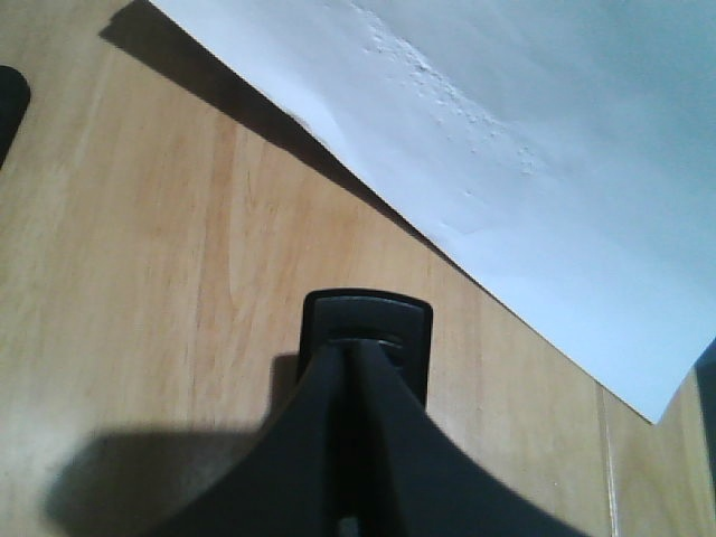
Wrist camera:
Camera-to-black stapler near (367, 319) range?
12.3 cm.
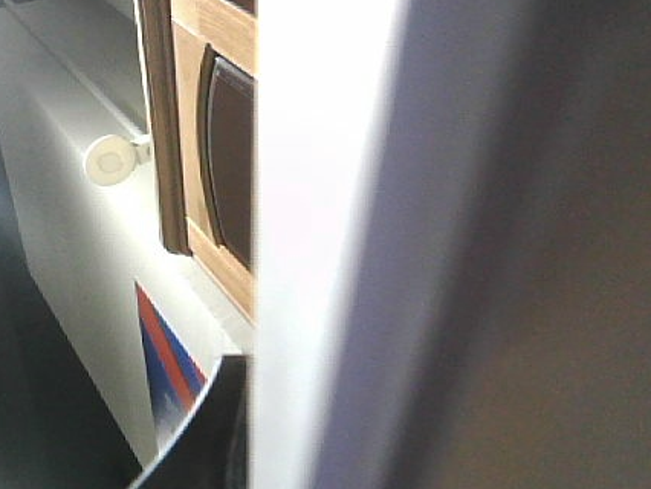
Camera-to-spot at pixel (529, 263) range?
19.1 cm.
